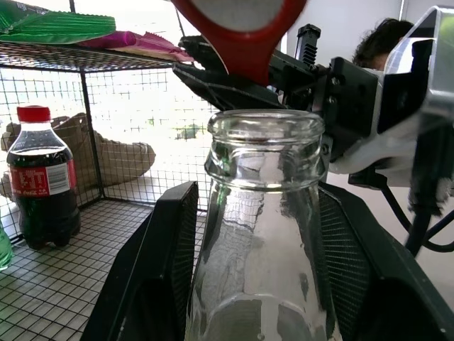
Measured along its longest side, the bottle at (40, 161) is about 0.15 meters.
The depth of the red cap at (30, 114) is 0.28 meters.
The distance between the lens and the bottle at (40, 161) is 0.28 meters.
